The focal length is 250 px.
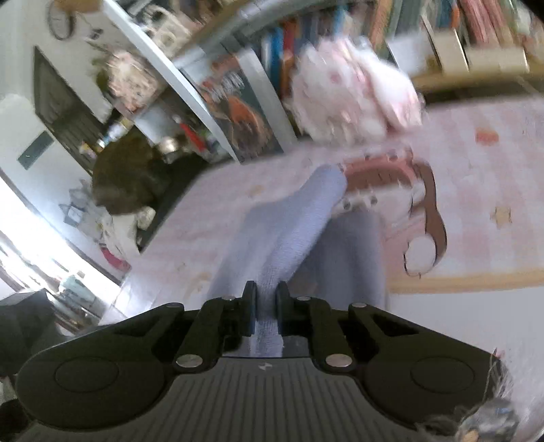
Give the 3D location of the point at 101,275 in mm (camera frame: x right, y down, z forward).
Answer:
(-1853, 564, 2461)

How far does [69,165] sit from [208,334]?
9.574ft

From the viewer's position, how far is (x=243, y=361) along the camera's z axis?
5.7 centimetres

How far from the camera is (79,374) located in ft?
0.14

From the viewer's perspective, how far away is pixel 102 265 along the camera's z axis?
7.871ft

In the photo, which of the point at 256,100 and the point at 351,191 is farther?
the point at 256,100

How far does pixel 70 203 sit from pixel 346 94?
9.104 feet

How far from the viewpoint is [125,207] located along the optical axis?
75.1 cm

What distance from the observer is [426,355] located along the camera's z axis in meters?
0.05

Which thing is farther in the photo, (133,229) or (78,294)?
(78,294)

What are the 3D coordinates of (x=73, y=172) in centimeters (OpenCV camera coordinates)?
(-199.6, -57.4, 210.0)

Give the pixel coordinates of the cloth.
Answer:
[299, 224]

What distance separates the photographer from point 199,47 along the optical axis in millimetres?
545

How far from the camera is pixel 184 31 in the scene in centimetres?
42.6

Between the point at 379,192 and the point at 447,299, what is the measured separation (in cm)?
16.4

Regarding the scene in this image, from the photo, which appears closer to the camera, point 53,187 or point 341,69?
point 341,69

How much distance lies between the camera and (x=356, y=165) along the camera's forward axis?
0.36 meters

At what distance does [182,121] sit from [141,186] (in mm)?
238
